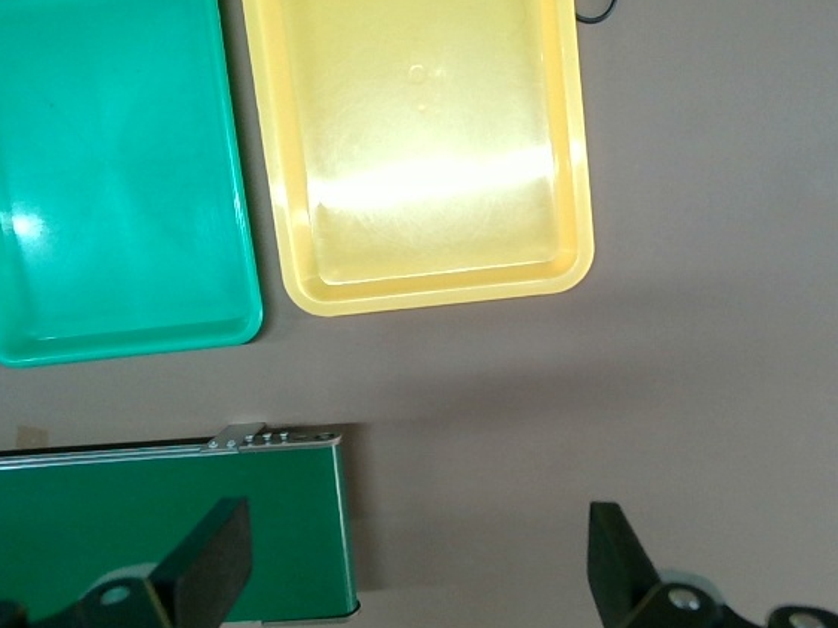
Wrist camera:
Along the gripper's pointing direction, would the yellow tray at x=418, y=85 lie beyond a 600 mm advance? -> no
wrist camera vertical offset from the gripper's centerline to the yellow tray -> up: 208 mm
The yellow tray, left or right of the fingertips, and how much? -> left: 24 mm
